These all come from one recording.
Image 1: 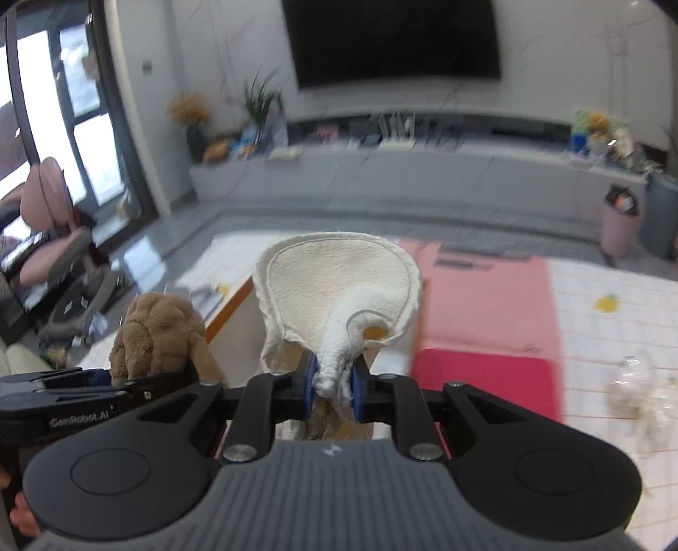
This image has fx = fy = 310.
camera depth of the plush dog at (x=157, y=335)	18.7 cm
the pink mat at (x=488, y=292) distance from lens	45.0 cm
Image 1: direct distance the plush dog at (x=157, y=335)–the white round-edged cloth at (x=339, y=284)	13.1 cm
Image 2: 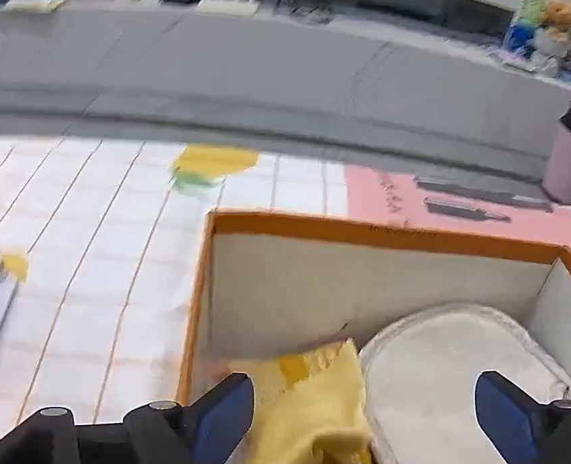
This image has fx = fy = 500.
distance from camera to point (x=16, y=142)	50.1 cm
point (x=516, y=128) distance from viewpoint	165.6 cm
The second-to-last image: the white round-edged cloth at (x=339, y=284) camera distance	14.6 cm
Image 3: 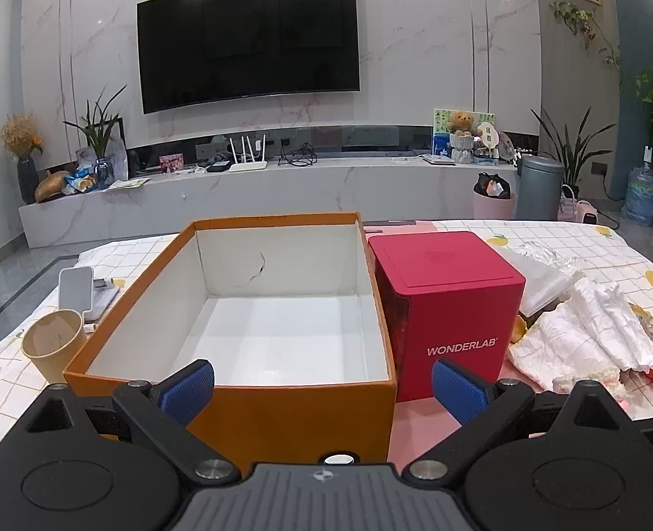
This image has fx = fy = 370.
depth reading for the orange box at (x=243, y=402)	18.4 cm
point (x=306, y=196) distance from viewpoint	184.3 cm
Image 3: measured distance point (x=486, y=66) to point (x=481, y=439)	227.4 cm
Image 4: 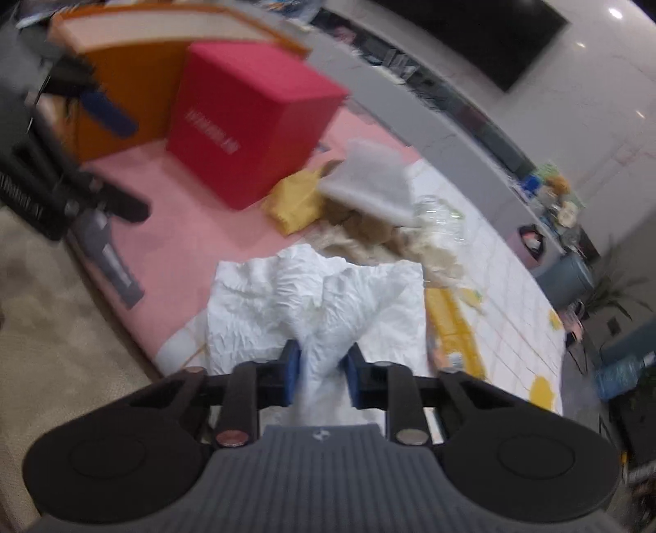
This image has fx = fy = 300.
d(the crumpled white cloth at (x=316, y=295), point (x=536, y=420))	10.1 cm
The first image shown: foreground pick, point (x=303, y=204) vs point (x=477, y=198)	Point (x=477, y=198)
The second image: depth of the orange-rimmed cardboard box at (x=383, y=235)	26.2 cm
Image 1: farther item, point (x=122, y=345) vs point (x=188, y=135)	Point (x=188, y=135)
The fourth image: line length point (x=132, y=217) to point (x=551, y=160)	203.4 cm
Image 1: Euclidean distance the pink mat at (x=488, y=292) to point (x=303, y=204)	162.0 cm
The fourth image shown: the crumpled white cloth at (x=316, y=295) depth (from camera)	13.5 cm
